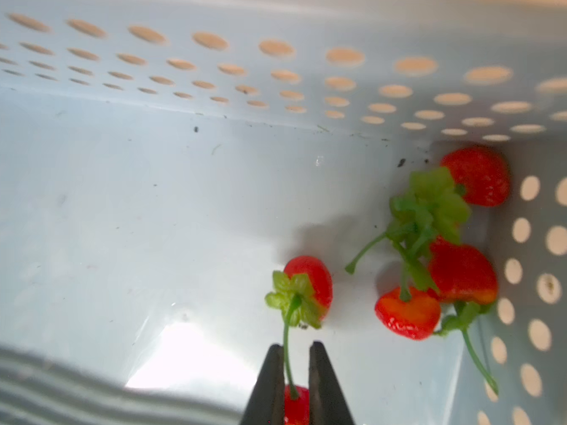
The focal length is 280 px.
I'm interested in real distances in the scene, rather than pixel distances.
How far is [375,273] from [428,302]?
0.024 m

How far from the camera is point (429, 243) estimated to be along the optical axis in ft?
0.378

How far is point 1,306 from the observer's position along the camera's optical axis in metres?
0.155

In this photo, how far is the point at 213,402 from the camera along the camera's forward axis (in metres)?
0.149

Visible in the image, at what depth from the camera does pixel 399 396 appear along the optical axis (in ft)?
0.458

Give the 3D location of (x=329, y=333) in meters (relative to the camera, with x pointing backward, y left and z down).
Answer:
(-0.139, -0.022, 0.054)

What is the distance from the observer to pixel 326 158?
0.130 metres

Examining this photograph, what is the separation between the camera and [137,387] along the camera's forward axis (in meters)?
0.152

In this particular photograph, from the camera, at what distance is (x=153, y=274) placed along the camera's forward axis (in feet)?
0.474

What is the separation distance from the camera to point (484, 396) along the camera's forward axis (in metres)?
0.122

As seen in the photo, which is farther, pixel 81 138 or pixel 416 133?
pixel 81 138

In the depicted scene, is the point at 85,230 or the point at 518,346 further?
the point at 85,230

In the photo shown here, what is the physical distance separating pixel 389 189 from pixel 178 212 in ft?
0.332

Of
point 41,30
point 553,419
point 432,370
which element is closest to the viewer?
point 41,30

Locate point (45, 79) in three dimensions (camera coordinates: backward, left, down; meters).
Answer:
(-0.117, 0.099, -0.052)

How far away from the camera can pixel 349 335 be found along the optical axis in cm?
13.8

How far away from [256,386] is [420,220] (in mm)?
82

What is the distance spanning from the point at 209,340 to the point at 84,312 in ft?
0.223

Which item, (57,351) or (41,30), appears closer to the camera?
(41,30)

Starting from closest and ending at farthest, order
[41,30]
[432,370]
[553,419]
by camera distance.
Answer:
[41,30], [553,419], [432,370]

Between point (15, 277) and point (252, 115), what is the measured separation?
0.493 ft

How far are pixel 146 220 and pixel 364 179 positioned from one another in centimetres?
10.7

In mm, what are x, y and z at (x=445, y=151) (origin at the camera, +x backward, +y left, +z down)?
(-124, -72, -25)
